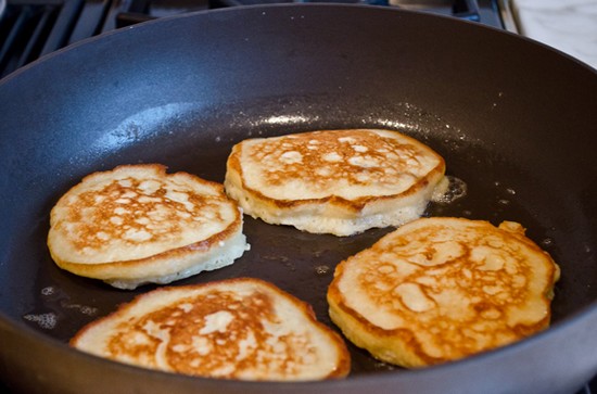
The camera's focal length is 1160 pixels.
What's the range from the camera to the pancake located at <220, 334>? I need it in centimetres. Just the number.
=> 43.7
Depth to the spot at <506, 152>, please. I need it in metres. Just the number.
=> 0.578
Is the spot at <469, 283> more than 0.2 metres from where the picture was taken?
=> Yep
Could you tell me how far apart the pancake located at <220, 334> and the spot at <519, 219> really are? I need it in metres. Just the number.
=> 0.168
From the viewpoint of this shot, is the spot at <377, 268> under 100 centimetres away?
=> Yep
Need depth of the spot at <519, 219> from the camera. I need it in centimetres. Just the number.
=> 53.3
